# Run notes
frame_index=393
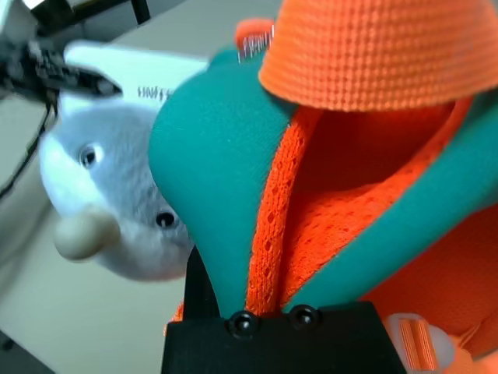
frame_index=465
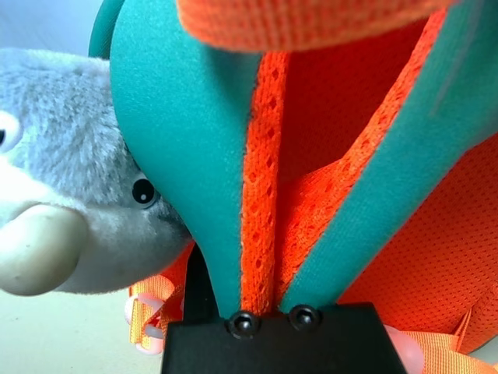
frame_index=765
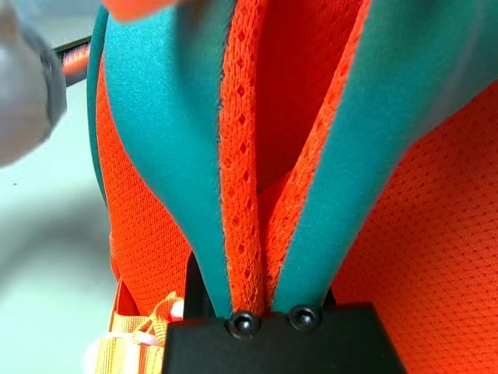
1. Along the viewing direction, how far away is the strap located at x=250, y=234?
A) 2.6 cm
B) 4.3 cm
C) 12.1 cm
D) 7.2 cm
D) 7.2 cm
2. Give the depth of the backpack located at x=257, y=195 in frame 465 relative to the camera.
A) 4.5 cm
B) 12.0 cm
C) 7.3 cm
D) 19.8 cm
C) 7.3 cm
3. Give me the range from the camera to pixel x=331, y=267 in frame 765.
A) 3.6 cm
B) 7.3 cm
B) 7.3 cm
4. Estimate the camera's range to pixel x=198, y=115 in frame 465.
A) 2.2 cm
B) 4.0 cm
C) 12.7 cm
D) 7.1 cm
D) 7.1 cm
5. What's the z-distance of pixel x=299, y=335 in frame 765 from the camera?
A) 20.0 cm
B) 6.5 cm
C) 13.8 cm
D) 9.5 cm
B) 6.5 cm
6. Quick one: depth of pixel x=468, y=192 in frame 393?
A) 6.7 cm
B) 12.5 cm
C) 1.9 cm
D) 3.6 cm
A) 6.7 cm
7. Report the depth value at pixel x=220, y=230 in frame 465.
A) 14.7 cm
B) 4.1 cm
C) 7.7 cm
C) 7.7 cm
